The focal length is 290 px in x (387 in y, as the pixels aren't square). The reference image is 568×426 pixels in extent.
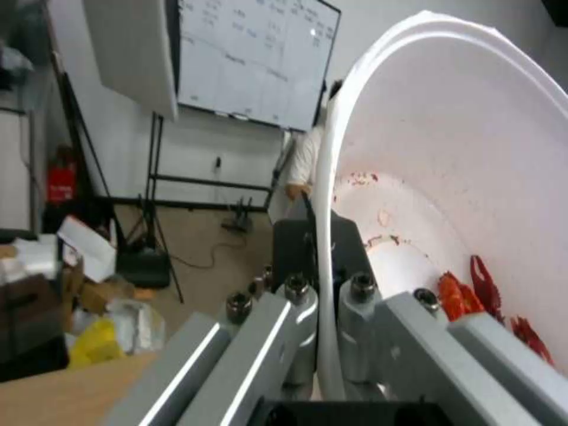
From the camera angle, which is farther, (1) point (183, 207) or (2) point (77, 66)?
(1) point (183, 207)

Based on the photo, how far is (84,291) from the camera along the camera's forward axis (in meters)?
1.53

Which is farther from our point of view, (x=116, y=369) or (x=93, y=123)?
(x=93, y=123)

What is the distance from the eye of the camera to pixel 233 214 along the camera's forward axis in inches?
129.60

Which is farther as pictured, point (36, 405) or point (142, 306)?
point (142, 306)

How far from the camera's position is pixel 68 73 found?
218.5 centimetres

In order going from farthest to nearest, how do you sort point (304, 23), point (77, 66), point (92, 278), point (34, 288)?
point (304, 23), point (77, 66), point (92, 278), point (34, 288)

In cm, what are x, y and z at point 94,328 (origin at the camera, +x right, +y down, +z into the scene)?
(-79.7, 36.0, 120.1)

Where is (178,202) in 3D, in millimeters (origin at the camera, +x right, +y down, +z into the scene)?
(-1071, -99, 2948)

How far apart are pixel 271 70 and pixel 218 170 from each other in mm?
940

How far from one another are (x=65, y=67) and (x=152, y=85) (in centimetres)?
134.2

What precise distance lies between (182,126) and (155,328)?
5.235 feet

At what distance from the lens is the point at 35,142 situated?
1.38 meters

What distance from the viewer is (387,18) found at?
323.6 cm

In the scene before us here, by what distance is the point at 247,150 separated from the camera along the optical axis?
3157 mm

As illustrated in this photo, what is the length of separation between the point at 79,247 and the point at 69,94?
111.6 cm

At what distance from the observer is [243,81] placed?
269.9cm

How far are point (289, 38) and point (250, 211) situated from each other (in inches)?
57.49

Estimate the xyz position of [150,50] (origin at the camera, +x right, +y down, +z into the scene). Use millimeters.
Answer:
(-589, -546, 1266)

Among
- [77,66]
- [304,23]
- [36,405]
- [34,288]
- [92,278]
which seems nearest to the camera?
[36,405]

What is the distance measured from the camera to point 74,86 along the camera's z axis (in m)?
2.23

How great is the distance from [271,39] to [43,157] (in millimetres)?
1918

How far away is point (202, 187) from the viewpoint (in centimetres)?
301.9
